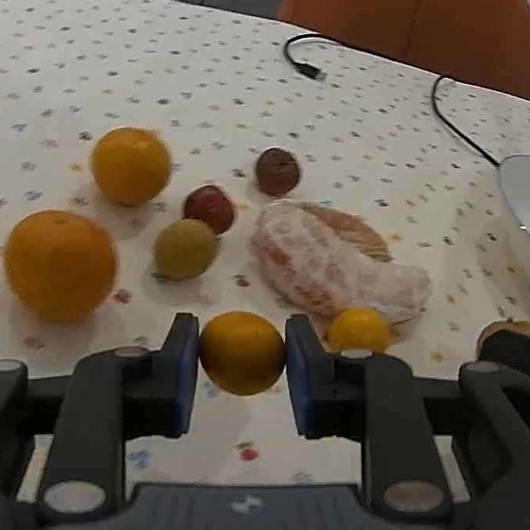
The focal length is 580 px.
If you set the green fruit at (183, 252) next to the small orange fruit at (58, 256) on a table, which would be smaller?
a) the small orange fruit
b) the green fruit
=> b
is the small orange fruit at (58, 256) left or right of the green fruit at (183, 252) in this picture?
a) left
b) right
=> a
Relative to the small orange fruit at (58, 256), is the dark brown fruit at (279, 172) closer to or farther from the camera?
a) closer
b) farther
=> b
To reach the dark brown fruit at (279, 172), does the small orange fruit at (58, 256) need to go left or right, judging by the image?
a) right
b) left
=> a
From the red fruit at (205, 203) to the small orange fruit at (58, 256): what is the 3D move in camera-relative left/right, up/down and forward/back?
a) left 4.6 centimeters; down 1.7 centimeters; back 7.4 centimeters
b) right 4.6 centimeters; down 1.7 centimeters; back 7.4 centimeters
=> a
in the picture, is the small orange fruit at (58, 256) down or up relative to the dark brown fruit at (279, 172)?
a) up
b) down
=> b
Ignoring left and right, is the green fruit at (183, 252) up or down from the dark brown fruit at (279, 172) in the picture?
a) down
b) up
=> a
